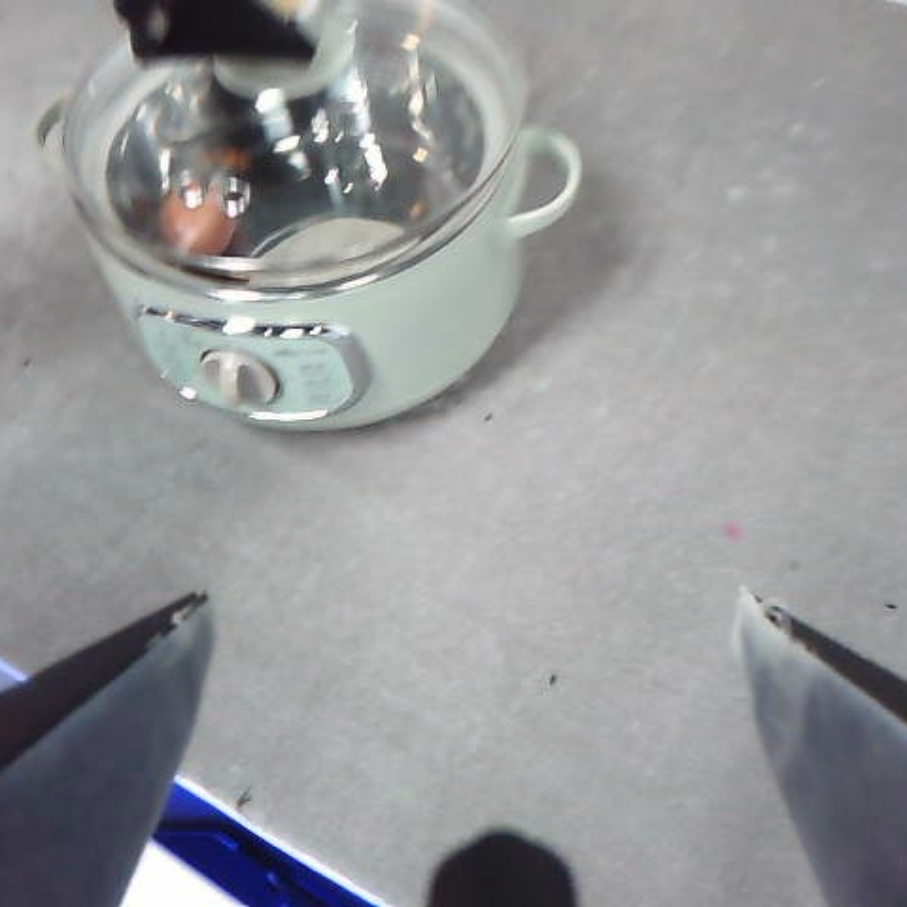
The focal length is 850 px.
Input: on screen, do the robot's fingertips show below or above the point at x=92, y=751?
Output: Above
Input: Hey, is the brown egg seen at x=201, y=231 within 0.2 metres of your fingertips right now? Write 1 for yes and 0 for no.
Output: 0
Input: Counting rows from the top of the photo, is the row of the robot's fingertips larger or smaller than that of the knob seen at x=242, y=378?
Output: Larger
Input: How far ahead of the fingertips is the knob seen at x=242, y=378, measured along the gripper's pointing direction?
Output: 0.312 metres
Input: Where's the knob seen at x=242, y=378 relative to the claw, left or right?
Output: Left
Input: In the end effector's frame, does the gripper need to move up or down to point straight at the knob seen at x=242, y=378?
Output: Down
